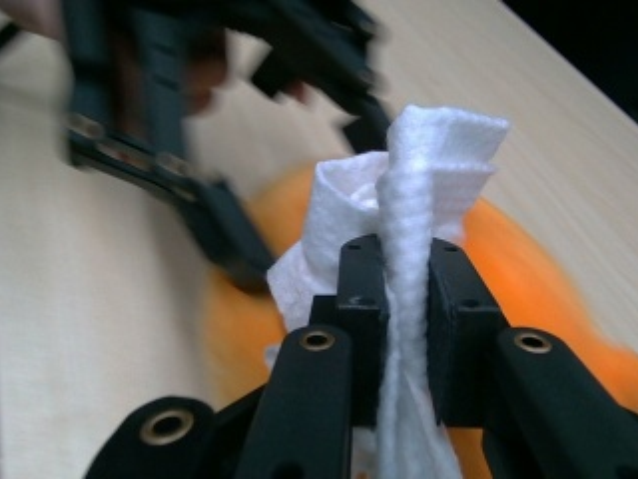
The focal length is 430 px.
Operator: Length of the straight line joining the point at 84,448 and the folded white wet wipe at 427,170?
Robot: 159 millimeters.
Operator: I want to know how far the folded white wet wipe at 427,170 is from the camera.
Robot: 88 millimeters.
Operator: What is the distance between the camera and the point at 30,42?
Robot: 292 millimeters.
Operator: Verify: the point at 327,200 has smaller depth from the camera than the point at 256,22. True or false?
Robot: True.
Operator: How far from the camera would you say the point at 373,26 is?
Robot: 165 millimeters.
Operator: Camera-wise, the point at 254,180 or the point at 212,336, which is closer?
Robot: The point at 212,336.
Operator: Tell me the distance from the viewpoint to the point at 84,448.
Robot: 164 millimeters.
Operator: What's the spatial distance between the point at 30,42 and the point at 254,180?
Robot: 173 millimeters.
